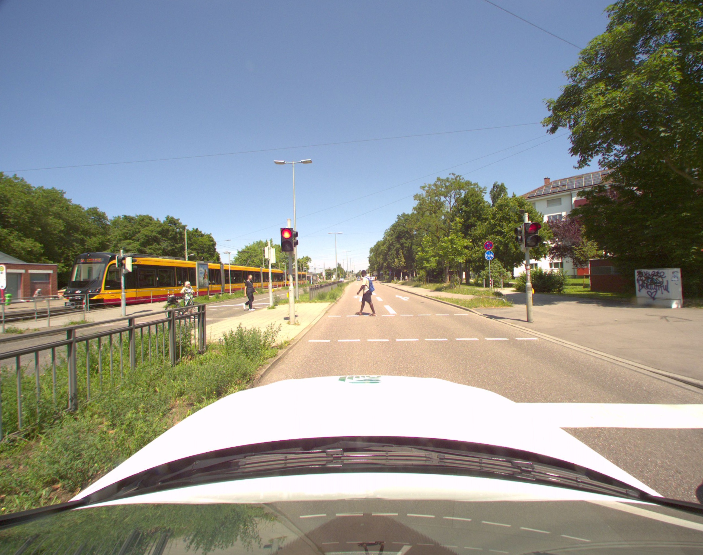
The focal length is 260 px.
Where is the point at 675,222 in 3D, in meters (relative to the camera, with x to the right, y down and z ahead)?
(11.95, -1.98, 9.84)

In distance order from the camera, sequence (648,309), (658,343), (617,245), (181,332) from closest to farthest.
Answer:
(181,332)
(658,343)
(648,309)
(617,245)

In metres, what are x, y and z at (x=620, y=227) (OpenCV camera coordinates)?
(12.00, -2.18, 11.94)

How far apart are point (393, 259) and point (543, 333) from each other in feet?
176

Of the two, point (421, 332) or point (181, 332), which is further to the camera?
point (421, 332)

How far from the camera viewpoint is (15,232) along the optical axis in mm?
44039

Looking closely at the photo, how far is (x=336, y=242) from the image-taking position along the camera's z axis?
140ft

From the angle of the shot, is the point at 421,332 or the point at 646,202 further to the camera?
the point at 646,202

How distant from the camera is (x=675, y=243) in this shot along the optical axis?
9953 millimetres

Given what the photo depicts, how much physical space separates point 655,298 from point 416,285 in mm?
24162

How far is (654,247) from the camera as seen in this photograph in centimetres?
1072

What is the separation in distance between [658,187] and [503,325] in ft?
34.7

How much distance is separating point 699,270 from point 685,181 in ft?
11.2

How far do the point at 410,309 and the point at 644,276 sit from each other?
8876 mm

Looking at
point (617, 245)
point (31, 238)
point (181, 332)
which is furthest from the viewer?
point (31, 238)

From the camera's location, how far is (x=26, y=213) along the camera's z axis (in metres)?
43.7

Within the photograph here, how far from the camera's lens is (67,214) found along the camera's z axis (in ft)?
190

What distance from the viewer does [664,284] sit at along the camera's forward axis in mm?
9421

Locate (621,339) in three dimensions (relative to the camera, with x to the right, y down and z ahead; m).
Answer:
(5.76, 1.37, 5.71)

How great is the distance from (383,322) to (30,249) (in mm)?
64363

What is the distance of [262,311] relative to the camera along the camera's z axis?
1207 centimetres

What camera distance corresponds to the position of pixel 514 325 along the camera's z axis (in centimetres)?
788

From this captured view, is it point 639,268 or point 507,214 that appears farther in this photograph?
point 507,214
